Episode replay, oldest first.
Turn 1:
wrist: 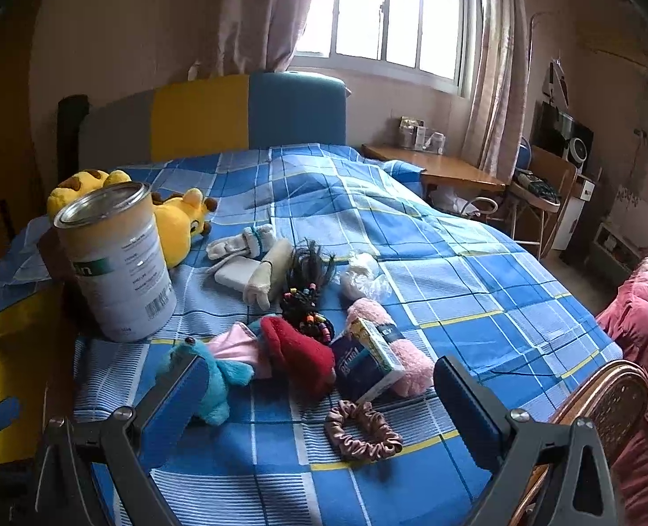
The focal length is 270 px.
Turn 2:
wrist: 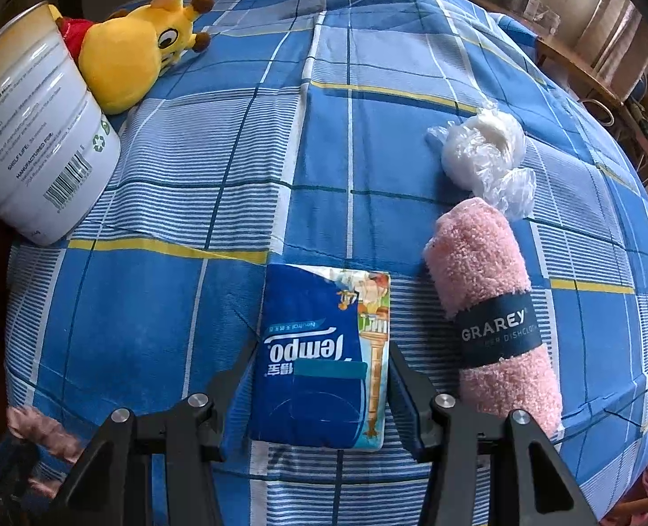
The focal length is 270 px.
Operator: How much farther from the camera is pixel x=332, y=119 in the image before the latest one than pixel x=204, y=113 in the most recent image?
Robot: 0.770 meters.
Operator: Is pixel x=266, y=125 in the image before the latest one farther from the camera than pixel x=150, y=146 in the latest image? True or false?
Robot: True.
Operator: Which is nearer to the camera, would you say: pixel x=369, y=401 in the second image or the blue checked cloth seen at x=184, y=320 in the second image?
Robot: Pixel x=369, y=401 in the second image.
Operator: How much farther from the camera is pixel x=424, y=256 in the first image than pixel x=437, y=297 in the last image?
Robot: 0.349 meters.
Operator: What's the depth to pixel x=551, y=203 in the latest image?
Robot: 0.161 meters.
